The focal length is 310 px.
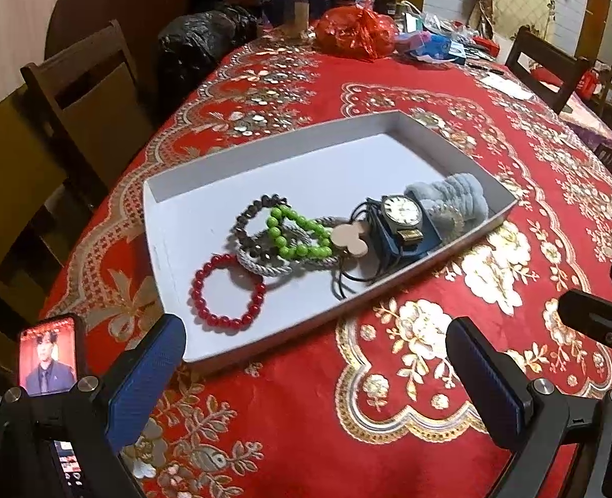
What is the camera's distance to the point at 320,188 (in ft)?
1.076

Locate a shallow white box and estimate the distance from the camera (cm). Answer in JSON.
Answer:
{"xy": [268, 147], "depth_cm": 34.2}

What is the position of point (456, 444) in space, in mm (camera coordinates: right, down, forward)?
(101, 136, 166)

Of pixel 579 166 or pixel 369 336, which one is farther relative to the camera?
pixel 579 166

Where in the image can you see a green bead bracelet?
(296, 230)

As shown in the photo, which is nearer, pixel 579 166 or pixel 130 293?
pixel 130 293

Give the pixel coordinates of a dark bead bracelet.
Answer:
(251, 209)

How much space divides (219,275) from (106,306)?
0.366 feet

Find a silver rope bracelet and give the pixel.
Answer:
[267,269]

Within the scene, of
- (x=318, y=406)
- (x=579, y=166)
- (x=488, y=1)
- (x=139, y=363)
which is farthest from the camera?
(x=488, y=1)

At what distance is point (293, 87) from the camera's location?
20.39 inches

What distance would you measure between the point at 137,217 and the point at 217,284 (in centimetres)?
13.9

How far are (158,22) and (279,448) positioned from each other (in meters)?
1.373

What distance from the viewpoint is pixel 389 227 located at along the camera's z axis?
24.7 cm

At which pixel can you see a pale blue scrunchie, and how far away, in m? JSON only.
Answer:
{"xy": [456, 195], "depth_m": 0.266}

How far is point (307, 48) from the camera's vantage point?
2.300ft

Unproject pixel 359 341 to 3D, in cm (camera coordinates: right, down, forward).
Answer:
(3.9, 6.8, 22.1)

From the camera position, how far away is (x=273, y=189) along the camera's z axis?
12.86 inches

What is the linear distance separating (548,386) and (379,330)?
167mm

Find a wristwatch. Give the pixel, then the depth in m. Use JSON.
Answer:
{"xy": [400, 212], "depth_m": 0.251}

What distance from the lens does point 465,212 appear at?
0.258 metres

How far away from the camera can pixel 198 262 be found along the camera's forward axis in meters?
0.266

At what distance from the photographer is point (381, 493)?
0.150 metres
